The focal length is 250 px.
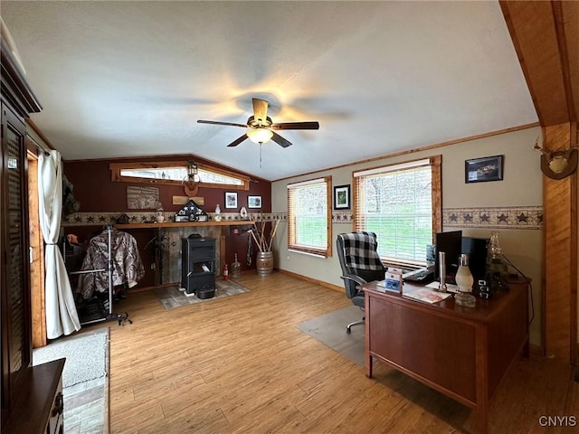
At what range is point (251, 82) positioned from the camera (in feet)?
7.03

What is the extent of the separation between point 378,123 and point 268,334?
2640 millimetres

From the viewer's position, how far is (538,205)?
92.3 inches

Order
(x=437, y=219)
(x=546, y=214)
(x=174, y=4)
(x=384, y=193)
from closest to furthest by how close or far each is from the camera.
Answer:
(x=174, y=4) → (x=546, y=214) → (x=437, y=219) → (x=384, y=193)

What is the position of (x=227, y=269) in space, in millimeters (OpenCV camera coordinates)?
(-1304, 1113, 5258)

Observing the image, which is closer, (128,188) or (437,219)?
(437,219)

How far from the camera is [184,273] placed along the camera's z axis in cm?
430

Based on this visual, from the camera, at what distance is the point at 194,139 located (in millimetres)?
3664

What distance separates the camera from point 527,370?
6.96 feet

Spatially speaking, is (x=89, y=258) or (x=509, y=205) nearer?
(x=509, y=205)

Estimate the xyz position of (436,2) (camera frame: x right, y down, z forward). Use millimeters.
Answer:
(787, -1150, 1338)

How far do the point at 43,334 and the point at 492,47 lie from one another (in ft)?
15.2

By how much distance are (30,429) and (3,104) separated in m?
1.05

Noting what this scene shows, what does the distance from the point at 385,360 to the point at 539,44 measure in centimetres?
229

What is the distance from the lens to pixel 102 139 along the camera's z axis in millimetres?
3195

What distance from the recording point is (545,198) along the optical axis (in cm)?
225

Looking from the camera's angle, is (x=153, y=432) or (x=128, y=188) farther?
(x=128, y=188)

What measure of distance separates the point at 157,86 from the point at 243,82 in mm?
697

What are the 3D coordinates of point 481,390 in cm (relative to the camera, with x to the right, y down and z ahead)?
(114, 102, 148)

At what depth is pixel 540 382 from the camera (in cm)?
195

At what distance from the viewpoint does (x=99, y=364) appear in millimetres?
2285

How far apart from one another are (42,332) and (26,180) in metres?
2.52

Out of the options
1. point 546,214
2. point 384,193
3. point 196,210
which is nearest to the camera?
point 546,214
